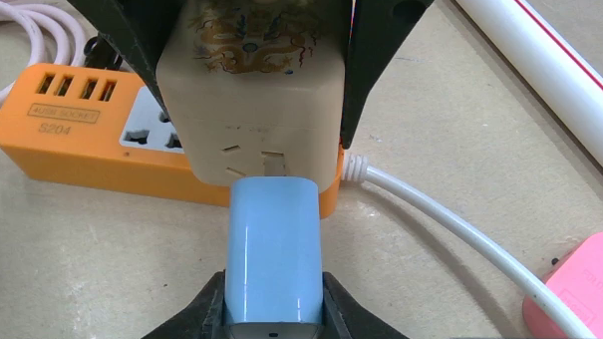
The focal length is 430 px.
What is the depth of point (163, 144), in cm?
18.8
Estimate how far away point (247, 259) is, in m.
0.117
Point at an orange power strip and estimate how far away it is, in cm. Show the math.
Pixel: (60, 128)
Endpoints: (106, 188), (122, 72)
Size in pixels = sqrt((122 - 106)^2 + (188 - 72)^2) = 117 px
Actual size: about 5.6 cm
Depth = focal length * actual size / size in pixels = 430 * 5.6 / 117 = 20.6 cm
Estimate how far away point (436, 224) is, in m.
0.200
